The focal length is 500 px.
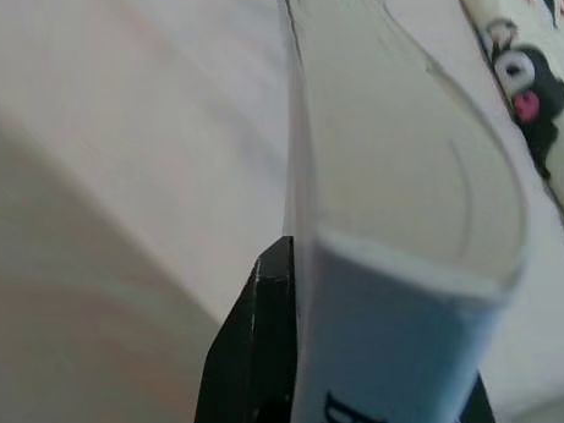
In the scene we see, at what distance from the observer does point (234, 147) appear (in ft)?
1.05

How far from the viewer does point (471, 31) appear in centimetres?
72.7

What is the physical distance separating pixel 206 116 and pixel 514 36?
1.884 feet

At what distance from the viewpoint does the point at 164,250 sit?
25.7 cm

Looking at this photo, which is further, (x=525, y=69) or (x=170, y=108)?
(x=525, y=69)

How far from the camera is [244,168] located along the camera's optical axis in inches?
12.50

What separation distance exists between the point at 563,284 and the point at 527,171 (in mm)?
151

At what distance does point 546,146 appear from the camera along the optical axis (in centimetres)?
66.7

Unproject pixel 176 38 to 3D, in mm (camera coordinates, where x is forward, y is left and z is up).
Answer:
(328, 71, 117)

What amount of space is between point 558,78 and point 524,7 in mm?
159

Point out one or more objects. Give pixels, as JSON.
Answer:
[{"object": "page block", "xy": [379, 138]}]

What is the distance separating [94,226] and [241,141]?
0.400 ft

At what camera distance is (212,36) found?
35.3 centimetres

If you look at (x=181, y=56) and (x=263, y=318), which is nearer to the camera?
(x=263, y=318)

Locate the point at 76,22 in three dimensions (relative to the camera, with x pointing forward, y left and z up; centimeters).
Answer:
(28.0, 12.0, 11.0)

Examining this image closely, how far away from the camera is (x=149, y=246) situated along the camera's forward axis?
25.3 cm

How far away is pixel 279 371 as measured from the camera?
0.07 metres

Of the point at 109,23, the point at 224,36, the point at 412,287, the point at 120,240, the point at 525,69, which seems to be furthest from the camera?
the point at 525,69
